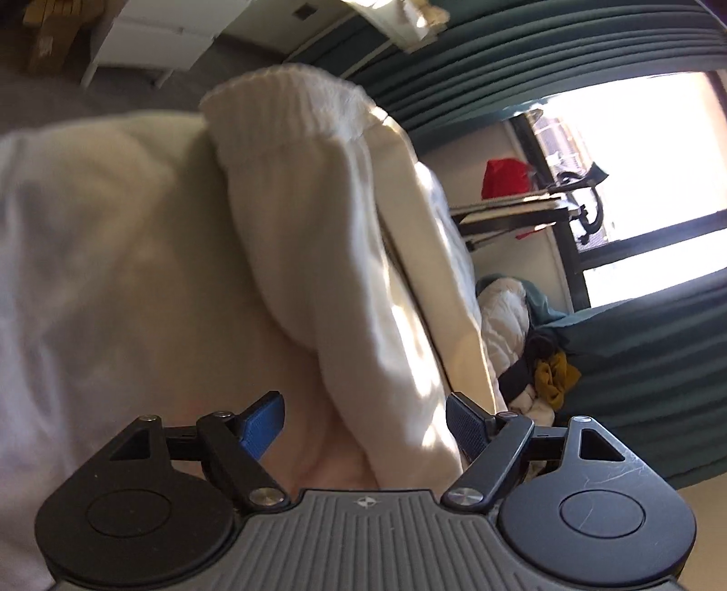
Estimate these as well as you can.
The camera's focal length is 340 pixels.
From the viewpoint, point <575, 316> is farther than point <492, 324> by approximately 0.25 m.
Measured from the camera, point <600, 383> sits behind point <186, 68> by 0.65 m.
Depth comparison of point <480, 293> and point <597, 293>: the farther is point <597, 293>.
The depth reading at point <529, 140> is 1.34 m.
